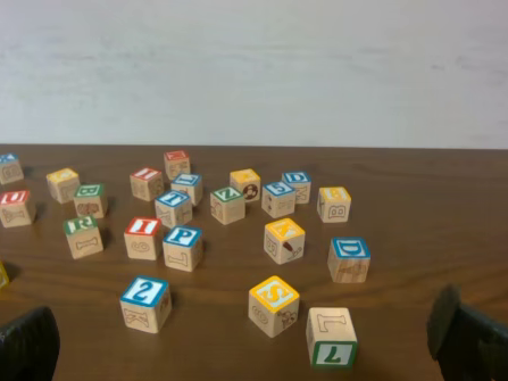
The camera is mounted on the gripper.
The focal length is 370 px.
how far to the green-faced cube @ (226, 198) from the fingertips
It measures 12.6 in.
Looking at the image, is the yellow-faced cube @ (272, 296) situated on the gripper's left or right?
Confirmed: right.
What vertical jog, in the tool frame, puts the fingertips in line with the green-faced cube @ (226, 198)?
Move 3.7 in down.
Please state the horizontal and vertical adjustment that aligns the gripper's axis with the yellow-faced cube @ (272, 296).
Move 0.9 in right and 4.3 in down.
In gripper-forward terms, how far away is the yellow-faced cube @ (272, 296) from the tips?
6.1 in forward.
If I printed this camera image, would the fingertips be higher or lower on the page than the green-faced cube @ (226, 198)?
The fingertips are lower in the camera image.
